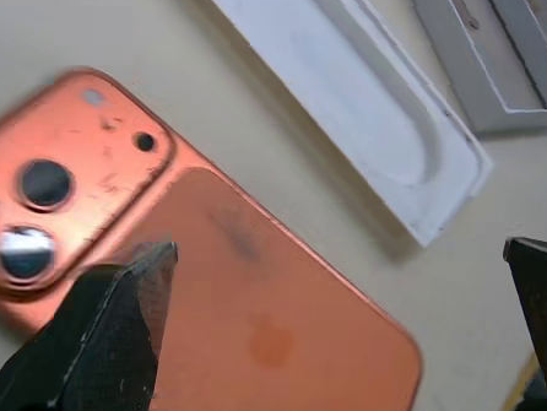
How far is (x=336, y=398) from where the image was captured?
15.1 centimetres

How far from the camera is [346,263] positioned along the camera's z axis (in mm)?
175

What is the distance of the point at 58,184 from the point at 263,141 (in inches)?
2.79

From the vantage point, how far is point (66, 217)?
13.1 centimetres

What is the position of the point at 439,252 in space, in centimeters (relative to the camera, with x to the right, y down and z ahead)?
(6.9, 2.0, 19.9)

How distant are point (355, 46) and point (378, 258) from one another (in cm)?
9.9

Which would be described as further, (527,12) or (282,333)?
(527,12)

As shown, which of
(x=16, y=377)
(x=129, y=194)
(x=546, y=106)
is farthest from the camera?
(x=546, y=106)

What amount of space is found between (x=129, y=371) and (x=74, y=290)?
0.015 m

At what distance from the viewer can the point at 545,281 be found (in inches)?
3.34

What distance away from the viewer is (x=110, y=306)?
0.069m

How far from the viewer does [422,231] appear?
0.639 ft

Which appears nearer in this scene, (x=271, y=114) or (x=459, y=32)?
(x=271, y=114)

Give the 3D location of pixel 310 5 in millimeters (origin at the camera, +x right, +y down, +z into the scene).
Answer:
(17, -88, 215)

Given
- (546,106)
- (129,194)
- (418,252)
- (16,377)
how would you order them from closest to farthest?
(16,377) → (129,194) → (418,252) → (546,106)

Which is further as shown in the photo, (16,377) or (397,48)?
(397,48)

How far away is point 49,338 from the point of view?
63 mm

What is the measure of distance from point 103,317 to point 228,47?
0.447ft

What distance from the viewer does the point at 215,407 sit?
5.15 inches

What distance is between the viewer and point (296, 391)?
145 millimetres

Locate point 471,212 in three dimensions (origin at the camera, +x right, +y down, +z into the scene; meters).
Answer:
(0.090, 0.003, 0.216)

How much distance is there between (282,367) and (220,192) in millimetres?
59

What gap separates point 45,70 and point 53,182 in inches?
1.39
